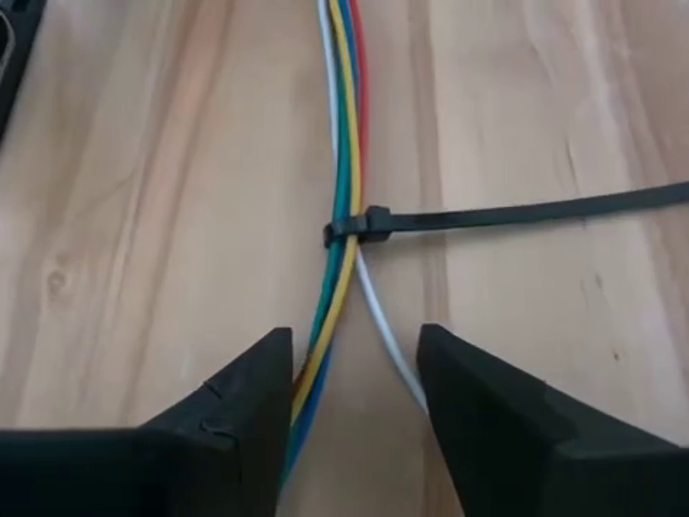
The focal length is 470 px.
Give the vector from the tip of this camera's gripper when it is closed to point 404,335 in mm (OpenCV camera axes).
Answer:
(11, -1, 3)

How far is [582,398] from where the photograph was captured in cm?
10.5

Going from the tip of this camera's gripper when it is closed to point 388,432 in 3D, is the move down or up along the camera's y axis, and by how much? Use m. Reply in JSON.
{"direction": "down", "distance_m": 0.020}

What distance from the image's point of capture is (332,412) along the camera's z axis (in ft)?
0.348

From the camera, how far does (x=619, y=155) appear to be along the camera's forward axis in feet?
0.419

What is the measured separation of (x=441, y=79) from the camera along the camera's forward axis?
141 mm

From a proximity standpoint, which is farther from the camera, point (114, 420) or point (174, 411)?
point (114, 420)

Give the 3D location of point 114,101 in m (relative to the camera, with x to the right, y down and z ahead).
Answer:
(-0.075, -0.051, 0.146)

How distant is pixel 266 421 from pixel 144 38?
0.144 meters

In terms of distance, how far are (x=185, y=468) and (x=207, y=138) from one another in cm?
11.7

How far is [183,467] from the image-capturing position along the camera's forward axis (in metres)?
0.037

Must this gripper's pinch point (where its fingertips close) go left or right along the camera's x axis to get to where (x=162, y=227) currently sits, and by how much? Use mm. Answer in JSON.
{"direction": "left", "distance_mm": 55}

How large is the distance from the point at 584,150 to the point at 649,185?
0.018 meters

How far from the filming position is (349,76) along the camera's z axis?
0.141 metres

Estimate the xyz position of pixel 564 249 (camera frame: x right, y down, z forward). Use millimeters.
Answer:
(54, -2, 118)

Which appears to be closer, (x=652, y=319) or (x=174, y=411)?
(x=174, y=411)

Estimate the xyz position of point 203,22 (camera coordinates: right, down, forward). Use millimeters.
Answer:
(-48, -81, 155)

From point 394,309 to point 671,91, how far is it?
100 mm

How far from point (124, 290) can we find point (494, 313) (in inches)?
3.78

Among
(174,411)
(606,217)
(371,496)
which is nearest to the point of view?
(174,411)

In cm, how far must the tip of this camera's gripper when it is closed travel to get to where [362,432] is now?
2.1

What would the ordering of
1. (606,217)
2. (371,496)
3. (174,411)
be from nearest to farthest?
(174,411)
(371,496)
(606,217)

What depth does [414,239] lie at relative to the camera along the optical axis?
0.122 metres

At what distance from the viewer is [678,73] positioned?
0.447 feet

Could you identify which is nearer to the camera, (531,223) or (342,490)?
(342,490)

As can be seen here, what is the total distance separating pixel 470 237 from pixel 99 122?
11.9cm

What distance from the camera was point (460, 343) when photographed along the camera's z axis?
0.311 ft
